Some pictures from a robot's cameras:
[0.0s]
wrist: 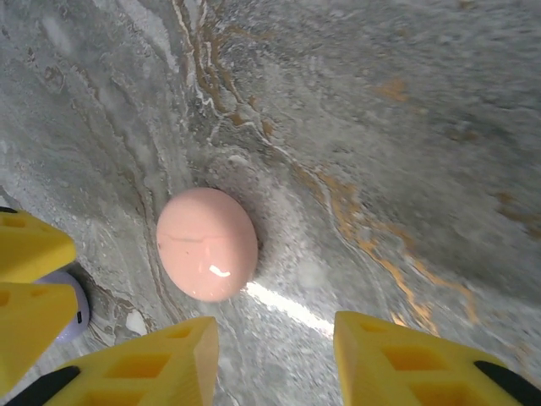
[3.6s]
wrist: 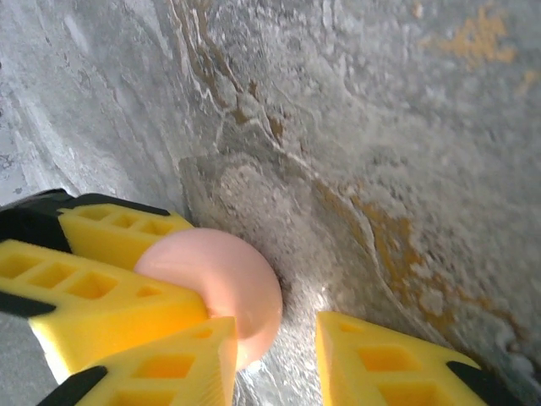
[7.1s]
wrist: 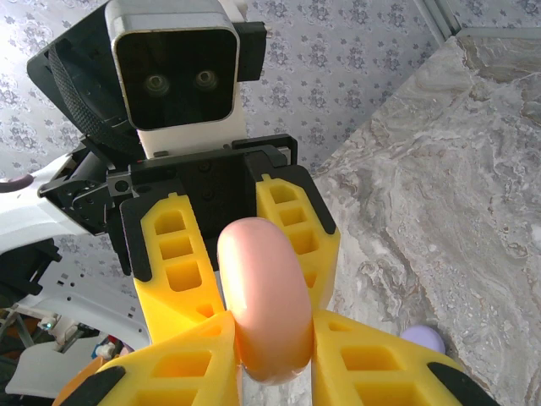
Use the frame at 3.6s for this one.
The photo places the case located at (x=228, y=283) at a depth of 4 inches.
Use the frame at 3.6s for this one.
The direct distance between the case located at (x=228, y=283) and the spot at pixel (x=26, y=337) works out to 2 inches.
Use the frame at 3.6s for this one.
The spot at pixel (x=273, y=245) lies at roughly 4 inches from the camera.
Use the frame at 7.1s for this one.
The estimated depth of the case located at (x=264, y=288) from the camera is 3 inches.
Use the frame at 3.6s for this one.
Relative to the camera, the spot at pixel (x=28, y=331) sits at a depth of 3 inches.
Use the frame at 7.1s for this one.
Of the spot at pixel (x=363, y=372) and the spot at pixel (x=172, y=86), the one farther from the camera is the spot at pixel (x=172, y=86).
